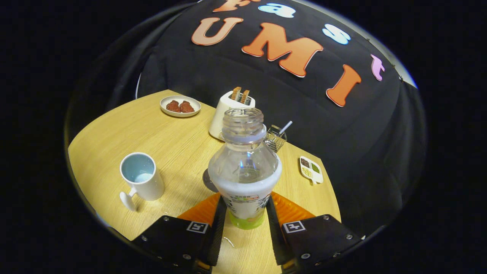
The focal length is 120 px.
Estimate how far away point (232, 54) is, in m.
0.487
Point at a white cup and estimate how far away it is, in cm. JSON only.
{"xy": [146, 187], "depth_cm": 15.3}
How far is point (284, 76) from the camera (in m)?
0.515
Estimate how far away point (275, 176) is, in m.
0.089
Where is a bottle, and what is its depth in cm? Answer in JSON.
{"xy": [244, 166], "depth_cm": 8.5}
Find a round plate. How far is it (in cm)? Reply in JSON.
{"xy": [178, 98], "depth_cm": 54.9}
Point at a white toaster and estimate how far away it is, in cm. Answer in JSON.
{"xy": [227, 104], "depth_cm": 36.8}
